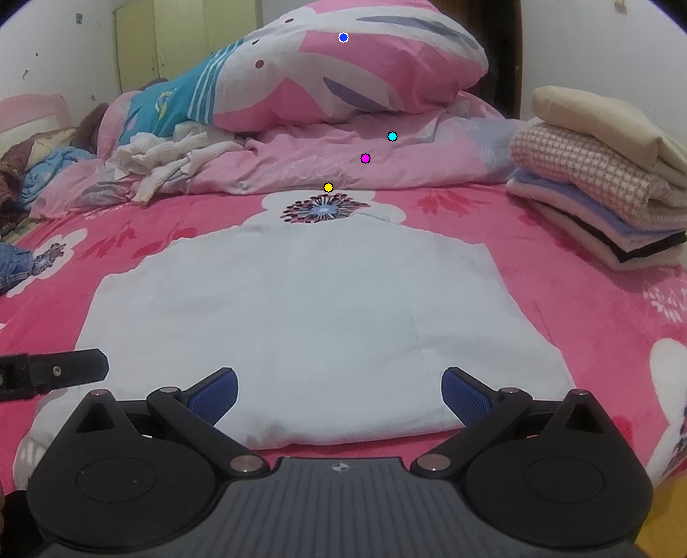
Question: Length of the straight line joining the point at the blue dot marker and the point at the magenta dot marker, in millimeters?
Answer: 283

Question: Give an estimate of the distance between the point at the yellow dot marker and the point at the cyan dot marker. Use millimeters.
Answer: 211

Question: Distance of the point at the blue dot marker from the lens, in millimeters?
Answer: 503

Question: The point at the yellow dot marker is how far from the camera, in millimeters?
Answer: 552

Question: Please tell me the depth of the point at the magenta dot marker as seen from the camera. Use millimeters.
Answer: 565

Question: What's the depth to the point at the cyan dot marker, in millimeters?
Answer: 623

